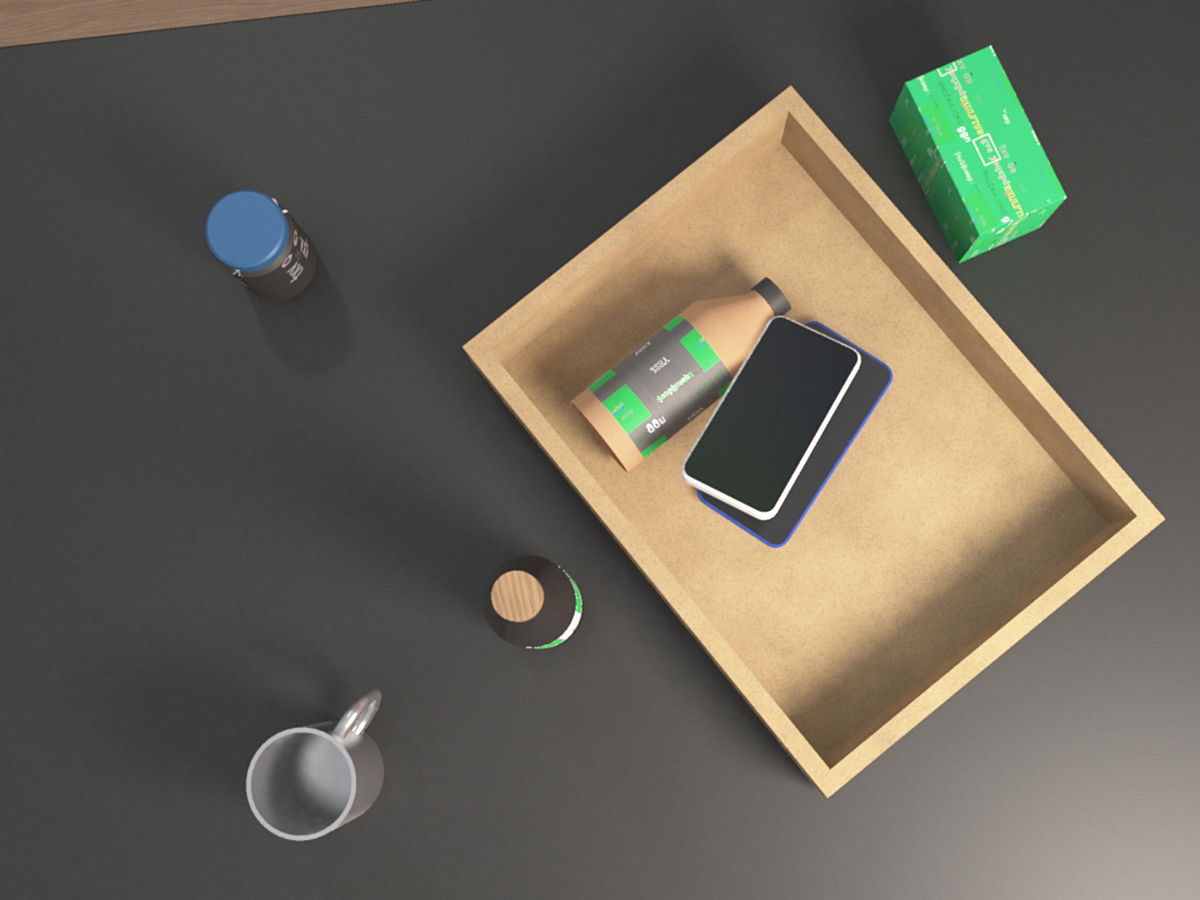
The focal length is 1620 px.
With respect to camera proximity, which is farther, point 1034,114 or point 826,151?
point 1034,114

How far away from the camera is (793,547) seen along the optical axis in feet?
3.891

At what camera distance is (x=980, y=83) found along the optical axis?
114.3 centimetres

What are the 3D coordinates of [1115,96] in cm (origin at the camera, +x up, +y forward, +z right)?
(26.8, 122.4, 39.0)

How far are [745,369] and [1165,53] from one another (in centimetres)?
41.6

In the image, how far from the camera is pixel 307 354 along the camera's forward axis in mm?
1220

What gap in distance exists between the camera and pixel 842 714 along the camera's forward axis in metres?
1.169

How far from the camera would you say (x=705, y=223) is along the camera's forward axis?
121.9 cm

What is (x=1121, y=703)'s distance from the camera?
3.827 feet

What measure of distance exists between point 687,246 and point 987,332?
0.768 ft

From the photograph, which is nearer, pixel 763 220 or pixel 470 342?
pixel 470 342

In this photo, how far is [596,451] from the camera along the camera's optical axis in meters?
1.200

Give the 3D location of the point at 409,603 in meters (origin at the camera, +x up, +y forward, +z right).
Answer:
(-0.113, 1.194, -0.141)

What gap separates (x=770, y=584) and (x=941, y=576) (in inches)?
4.90

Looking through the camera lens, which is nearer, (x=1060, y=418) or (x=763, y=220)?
(x=1060, y=418)

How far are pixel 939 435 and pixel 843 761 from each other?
0.843 ft

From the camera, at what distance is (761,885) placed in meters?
1.159

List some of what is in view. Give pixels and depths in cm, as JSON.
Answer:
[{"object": "bottle", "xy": [676, 373], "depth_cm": 113.9}, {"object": "mug", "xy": [317, 774], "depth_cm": 117.6}]
